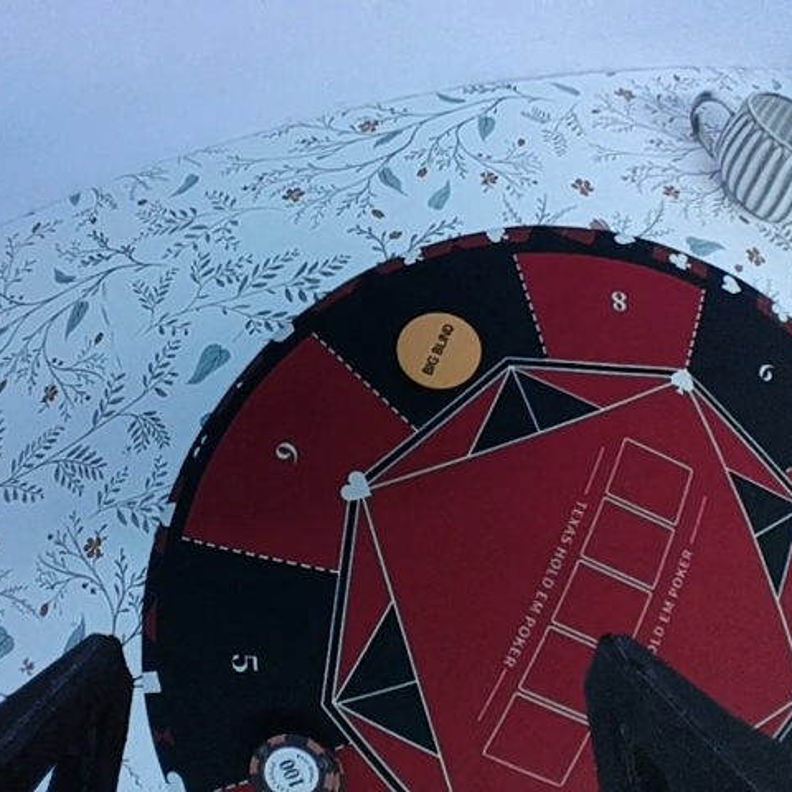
Q1. Lateral offset, tool tip to the cup at (777, 152)? Give it in cm. Format: JSON Positive means right.
A1. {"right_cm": 28.8}

Q2. wrist cam: the cup at (777, 152) above or below the jaws' center line, how far
Give it in cm. Format: JSON Use signs: + is down.
A2. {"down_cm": -10.9}

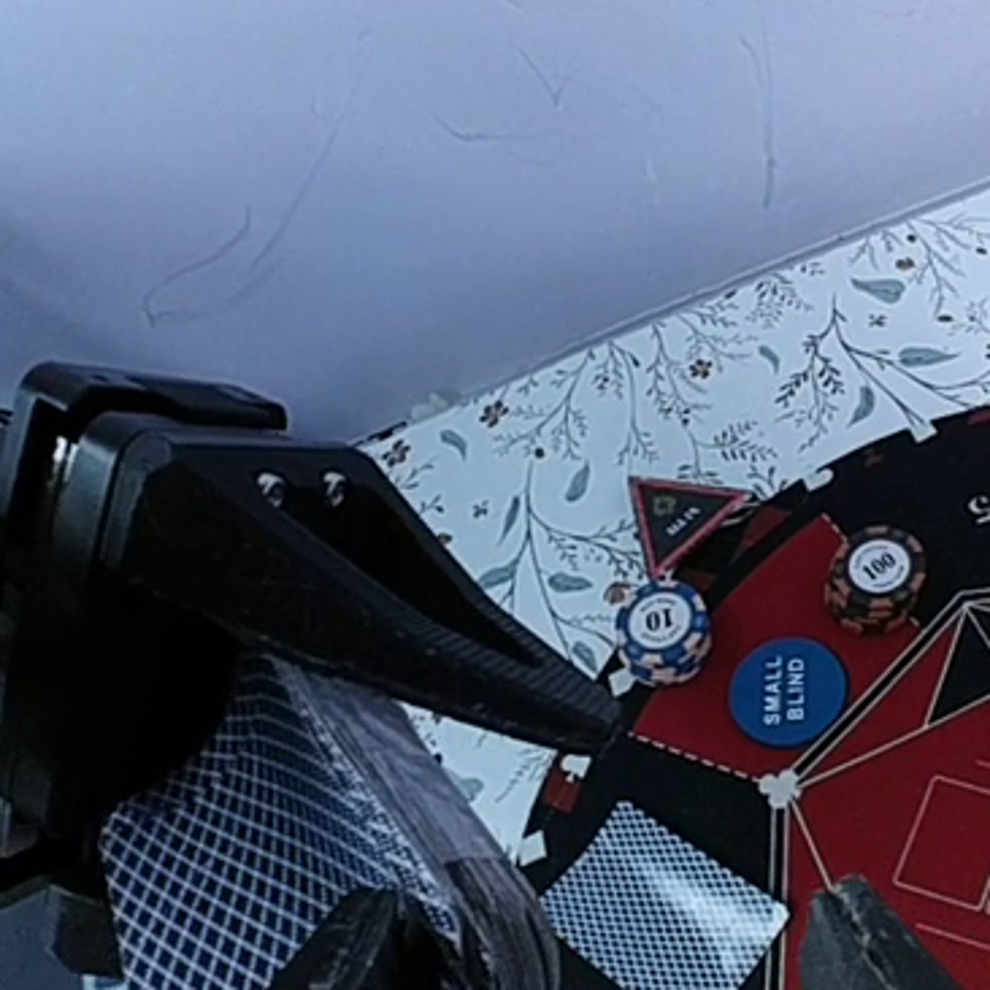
Q3. Lateral offset, tool tip to the round blue chip at (791, 682)? Give it in cm. Format: JSON Use signs: + is right.
A3. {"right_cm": 8.1}

